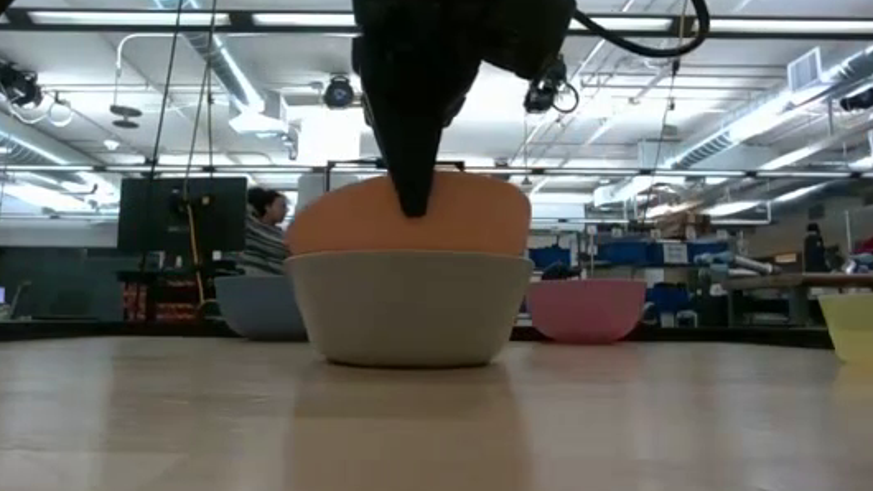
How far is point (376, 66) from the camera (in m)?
0.259
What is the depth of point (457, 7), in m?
0.272
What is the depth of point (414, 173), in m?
0.285
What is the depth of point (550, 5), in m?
0.279
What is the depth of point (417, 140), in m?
0.281
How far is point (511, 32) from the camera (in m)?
0.286
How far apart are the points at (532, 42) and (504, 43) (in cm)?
1.8
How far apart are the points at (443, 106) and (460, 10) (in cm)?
4.8
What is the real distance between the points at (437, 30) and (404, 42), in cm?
2.9
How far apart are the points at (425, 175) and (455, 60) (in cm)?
5.9
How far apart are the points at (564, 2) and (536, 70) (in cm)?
4.5
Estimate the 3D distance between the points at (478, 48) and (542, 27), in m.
0.047
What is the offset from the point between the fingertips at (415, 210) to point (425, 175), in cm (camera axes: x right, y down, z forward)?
0.5, -1.7, -1.0
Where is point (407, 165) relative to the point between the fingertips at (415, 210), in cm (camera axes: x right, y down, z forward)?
-0.5, -2.2, -1.2
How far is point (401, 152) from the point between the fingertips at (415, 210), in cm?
3.3
